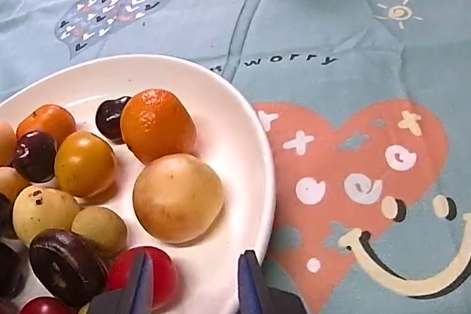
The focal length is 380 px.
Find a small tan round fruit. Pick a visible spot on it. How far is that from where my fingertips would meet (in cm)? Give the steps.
Where the fingertips would meet: pixel (200, 271), depth ≈ 12.9 cm
Small tan round fruit: pixel (176, 191), depth ≈ 17.8 cm
Forward = object depth - fingertip depth = 17.8 - 12.9 = 4.9 cm
Right of the fingertips ≈ -1.1 cm
Down from the fingertips ≈ -2.5 cm
Distance = √(forward² + right² + down²) = √(4.9² + (-1.1)² + (-2.5)²) = 5.6 cm
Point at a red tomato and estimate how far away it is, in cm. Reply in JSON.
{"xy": [163, 269], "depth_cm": 16.3}
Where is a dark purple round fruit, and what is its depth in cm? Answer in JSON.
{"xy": [33, 158], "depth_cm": 21.0}
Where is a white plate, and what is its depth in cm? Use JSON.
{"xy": [234, 145], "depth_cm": 20.9}
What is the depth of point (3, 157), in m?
0.22
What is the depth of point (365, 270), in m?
0.16
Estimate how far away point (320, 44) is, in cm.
28.1
